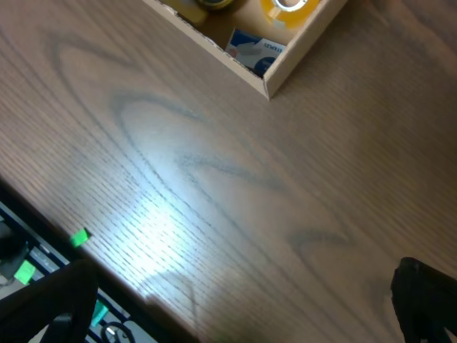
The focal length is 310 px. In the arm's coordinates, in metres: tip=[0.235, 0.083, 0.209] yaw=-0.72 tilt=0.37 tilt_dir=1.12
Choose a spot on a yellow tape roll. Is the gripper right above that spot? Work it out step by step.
Yellow tape roll: pixel (288, 17)
Going straight down, the gripper lands at: (263, 188)
Error right in the image ≈ 0.022 m
Error up in the image ≈ 0.160 m
Image right, in the arm's axes = (cos(yaw), sin(yaw)) = (cos(-0.72), sin(-0.72)) = (0.752, -0.659)
Image up, in the arm's axes = (-sin(yaw), cos(yaw)) = (0.659, 0.752)
Move = error right × image right + error up × image up = 0.022 × (0.752, -0.659) + 0.160 × (0.659, 0.752) = (0.122, 0.106) m
Target = tip + move = (0.235, 0.083) + (0.122, 0.106) = (0.357, 0.189) m
Length of the move = √(0.122² + 0.106²) = 0.162 m
Lined up (within 0.02 m)? 0.162 ≥ 0.02, so no
